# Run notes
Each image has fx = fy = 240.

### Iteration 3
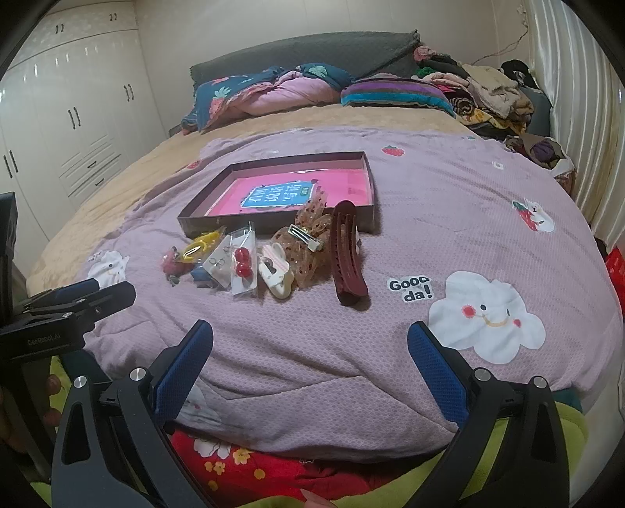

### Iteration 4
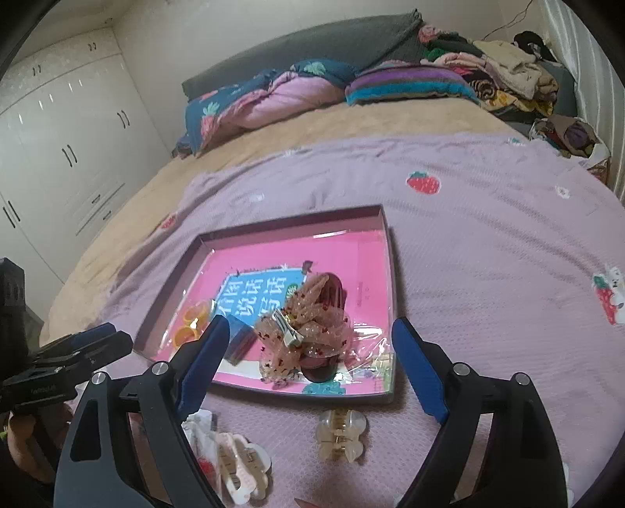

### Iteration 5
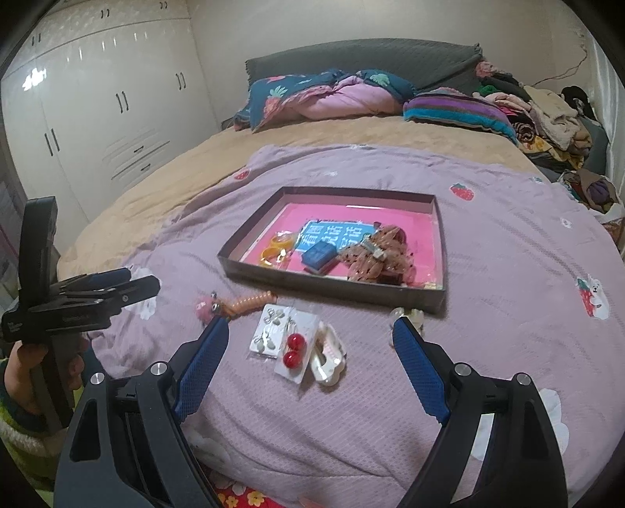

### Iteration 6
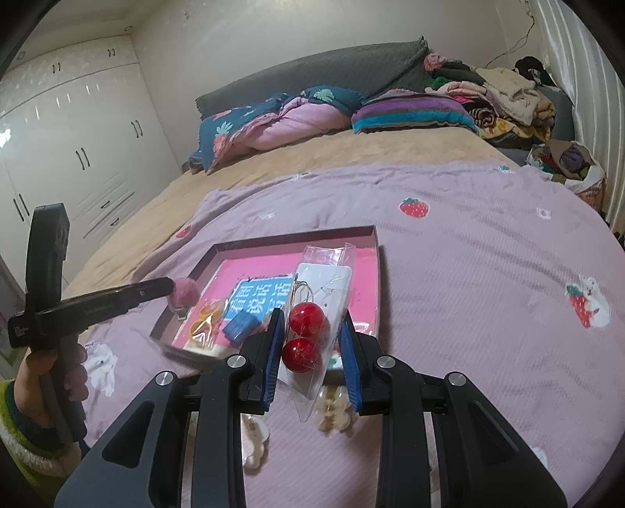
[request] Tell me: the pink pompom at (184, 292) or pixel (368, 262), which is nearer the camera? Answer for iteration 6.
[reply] pink pompom at (184, 292)
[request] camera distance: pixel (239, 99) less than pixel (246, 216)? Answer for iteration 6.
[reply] No
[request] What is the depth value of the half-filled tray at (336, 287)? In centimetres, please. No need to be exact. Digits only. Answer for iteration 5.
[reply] 27
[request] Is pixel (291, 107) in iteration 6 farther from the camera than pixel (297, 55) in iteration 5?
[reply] No
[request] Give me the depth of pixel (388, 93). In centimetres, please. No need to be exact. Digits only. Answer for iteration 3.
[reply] 100
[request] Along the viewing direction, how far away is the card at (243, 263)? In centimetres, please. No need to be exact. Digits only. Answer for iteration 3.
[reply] 26
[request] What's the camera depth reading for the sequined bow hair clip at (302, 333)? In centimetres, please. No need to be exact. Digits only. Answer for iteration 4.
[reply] 19
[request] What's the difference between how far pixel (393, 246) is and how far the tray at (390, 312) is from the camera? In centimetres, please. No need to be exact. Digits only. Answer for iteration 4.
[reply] 7
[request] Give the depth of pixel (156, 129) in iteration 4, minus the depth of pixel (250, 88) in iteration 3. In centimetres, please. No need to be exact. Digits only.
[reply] 101
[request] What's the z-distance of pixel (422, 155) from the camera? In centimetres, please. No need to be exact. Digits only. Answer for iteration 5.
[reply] 60
